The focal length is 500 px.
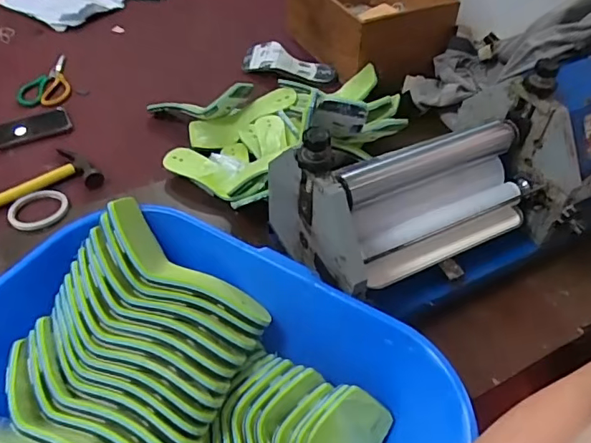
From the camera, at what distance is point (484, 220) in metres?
0.72

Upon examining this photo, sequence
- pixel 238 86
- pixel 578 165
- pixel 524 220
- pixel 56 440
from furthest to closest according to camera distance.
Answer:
1. pixel 238 86
2. pixel 524 220
3. pixel 578 165
4. pixel 56 440

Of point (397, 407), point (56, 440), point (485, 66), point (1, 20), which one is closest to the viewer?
point (56, 440)

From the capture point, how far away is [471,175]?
694 mm

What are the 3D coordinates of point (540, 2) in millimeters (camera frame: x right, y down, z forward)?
(520, -465, 1053)

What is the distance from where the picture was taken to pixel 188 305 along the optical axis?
22.00 inches

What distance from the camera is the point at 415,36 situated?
1095mm

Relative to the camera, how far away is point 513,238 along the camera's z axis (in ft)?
2.44

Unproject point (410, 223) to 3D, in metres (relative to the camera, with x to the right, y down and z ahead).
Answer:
(0.157, 0.003, 0.680)

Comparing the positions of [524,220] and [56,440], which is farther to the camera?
[524,220]

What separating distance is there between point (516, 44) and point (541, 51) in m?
0.16

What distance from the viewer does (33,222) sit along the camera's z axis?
32.72 inches

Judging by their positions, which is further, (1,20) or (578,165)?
(1,20)

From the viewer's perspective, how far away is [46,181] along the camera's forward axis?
0.87 metres

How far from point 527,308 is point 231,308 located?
469mm

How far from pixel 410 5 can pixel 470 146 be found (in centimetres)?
71.9

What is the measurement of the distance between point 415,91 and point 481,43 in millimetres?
276

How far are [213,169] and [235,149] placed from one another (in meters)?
0.08

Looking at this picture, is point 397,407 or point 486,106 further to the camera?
point 486,106

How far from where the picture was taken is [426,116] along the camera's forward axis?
102.3 centimetres

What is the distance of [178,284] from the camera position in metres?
0.55

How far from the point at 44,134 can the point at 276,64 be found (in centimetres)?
50.3

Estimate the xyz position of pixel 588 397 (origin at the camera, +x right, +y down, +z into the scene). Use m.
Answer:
(0.196, 0.118, 0.333)
